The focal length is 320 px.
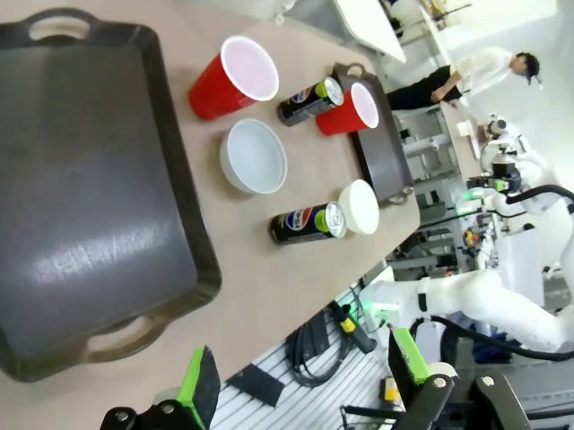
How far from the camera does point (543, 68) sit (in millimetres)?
2211

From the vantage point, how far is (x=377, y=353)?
91.5 centimetres

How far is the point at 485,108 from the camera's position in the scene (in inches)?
114.22

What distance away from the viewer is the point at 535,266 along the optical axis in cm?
141.5

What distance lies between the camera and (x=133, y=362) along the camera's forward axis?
317 mm

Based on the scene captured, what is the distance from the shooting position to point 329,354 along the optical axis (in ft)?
2.449

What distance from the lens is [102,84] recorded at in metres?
0.315

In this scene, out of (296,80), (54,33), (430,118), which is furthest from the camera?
(430,118)

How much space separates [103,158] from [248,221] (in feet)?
0.737

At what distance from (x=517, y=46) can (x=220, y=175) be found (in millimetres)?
3403

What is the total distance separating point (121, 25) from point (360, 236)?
591mm

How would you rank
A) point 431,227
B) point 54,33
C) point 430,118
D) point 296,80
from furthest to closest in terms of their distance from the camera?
point 430,118 > point 431,227 > point 296,80 > point 54,33

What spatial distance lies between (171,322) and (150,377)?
7.5 cm

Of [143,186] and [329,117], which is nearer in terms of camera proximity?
[143,186]

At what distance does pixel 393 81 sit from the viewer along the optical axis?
3.064m

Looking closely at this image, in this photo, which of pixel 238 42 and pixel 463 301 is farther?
pixel 463 301

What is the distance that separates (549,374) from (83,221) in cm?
311.4

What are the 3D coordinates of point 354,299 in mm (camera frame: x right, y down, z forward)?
(163, 178, 838)

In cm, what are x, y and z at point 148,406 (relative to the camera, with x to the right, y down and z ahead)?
(-17.2, 20.6, 31.9)

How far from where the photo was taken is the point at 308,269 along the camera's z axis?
0.547m

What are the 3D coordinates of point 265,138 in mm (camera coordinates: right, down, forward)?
(-42, -143, 473)

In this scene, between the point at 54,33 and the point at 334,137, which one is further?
the point at 334,137

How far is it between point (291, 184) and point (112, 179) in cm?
30.0
